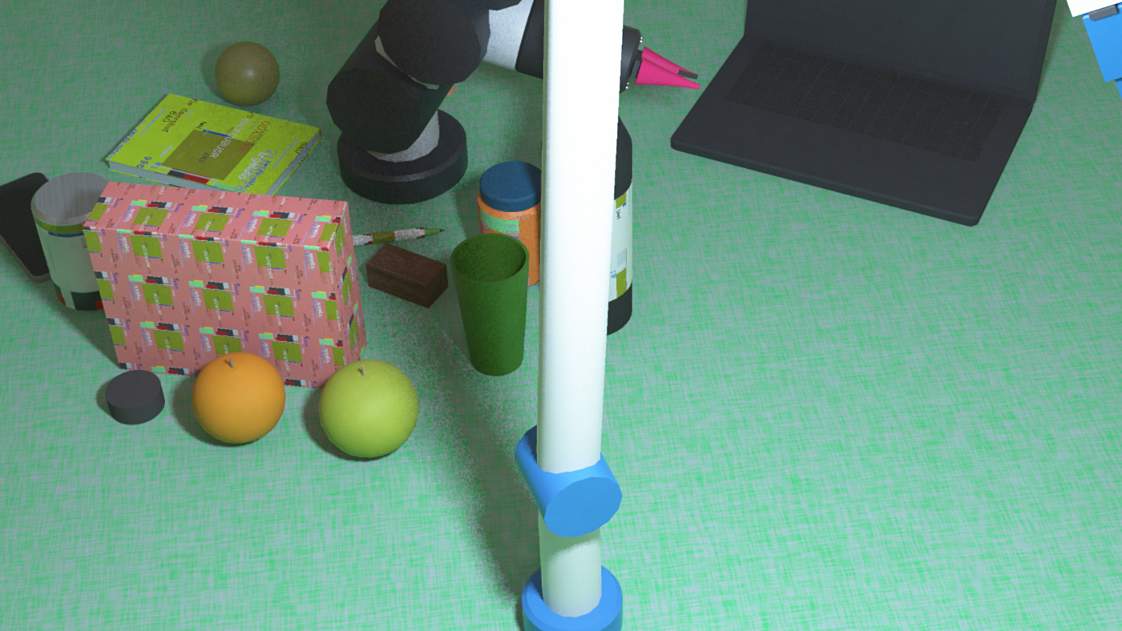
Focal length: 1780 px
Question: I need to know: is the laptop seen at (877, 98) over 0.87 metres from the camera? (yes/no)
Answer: Yes

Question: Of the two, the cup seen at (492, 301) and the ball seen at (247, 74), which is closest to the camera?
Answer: cup

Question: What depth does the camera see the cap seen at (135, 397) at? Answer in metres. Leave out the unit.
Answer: 1.51

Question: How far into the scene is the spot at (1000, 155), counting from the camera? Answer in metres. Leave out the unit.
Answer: 1.74

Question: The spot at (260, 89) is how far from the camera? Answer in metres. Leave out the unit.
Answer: 1.83

